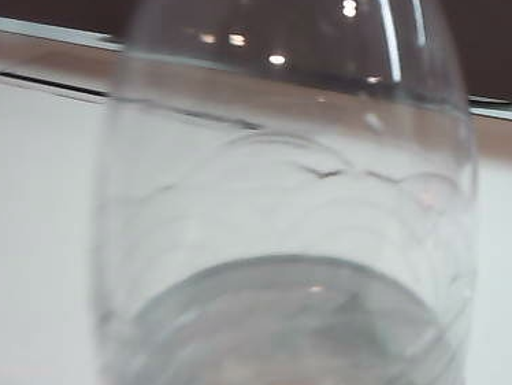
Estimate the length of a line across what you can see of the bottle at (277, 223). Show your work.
Physical size ≈ 24.8 cm
Edges: (97, 223), (472, 223)
Size in the image = 472 - 97 = 375 px
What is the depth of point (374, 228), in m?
0.412
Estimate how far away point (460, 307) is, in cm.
33.9
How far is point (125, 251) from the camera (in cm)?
37.7
